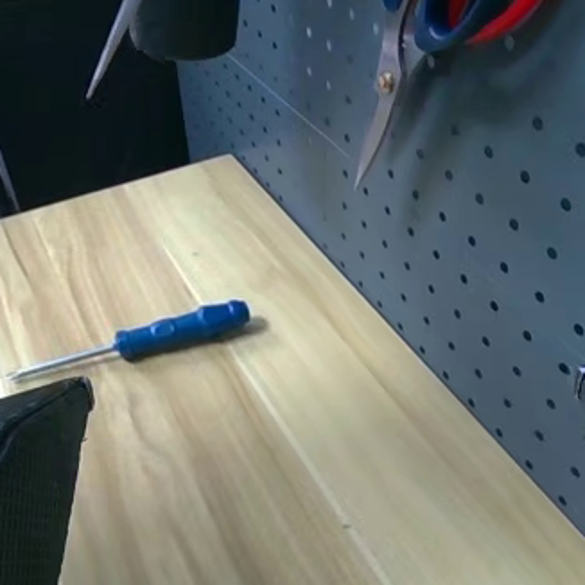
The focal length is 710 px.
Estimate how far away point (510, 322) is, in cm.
33.5
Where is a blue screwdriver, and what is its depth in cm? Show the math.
Pixel: (198, 327)
Endpoints: (16, 379), (248, 310)
Size in the image = √((248 - 16)² + (379 - 310)²) = 242 px
Physical size ≈ 15.2 cm
Depth = focal length · physical size / size in the image = 710 · 15.2 / 242 = 44.6 cm
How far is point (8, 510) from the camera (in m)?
0.075
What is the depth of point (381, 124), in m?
0.332
